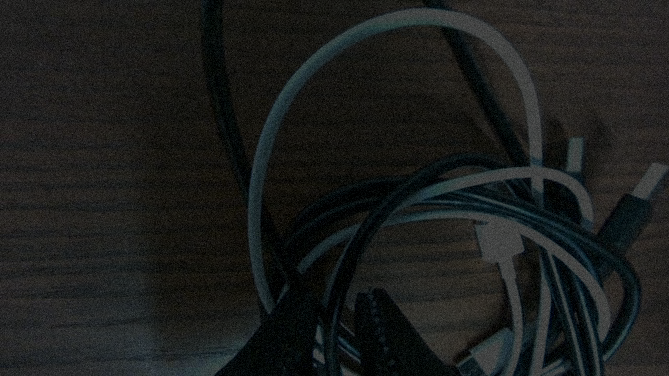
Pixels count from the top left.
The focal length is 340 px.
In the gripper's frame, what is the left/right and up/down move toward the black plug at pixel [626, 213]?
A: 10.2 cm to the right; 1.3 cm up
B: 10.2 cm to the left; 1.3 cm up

A

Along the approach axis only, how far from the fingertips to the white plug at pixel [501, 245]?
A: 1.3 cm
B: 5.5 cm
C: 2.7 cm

C

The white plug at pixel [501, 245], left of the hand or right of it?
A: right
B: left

A

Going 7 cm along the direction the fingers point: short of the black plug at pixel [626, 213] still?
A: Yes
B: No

B

